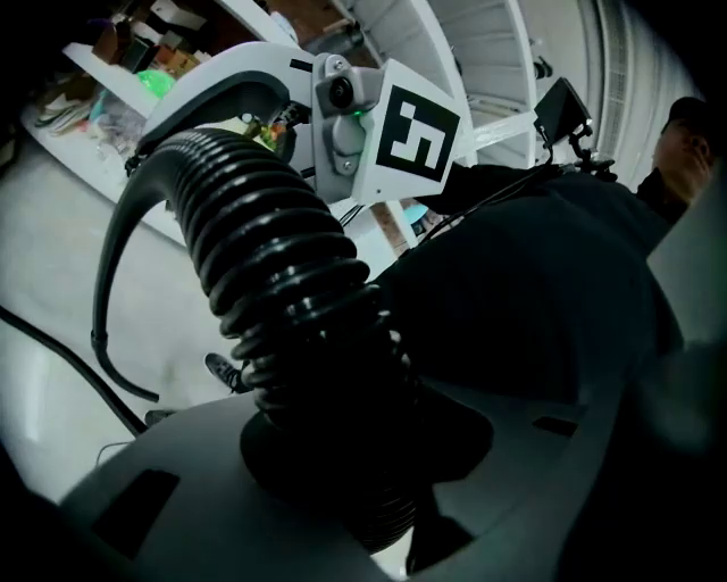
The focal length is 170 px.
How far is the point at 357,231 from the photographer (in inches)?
35.60

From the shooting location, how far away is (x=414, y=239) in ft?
3.217

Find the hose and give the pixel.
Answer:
(273, 249)
